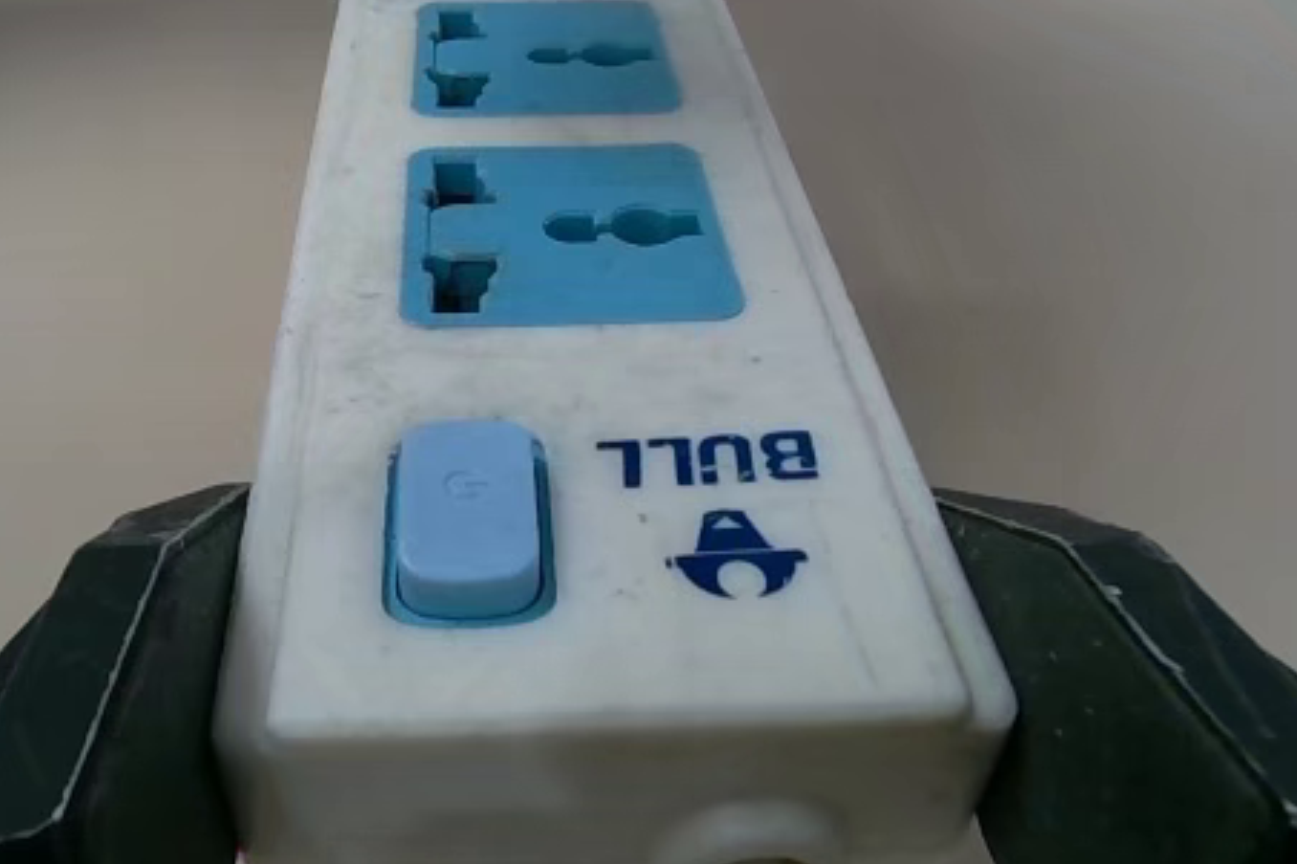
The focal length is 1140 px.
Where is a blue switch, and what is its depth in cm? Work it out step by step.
Location: (469, 529)
Endpoints: (391, 522), (543, 522)
Span in the image = 543 - 391 = 152 px
Physical span ≈ 1.1 cm
Depth = focal length × physical span / span in the image = 1140 × 1.1 / 152 = 8.2 cm
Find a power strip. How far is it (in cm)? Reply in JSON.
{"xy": [604, 630], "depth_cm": 7.7}
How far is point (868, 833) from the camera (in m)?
0.079
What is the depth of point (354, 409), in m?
0.094
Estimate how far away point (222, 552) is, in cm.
8.4
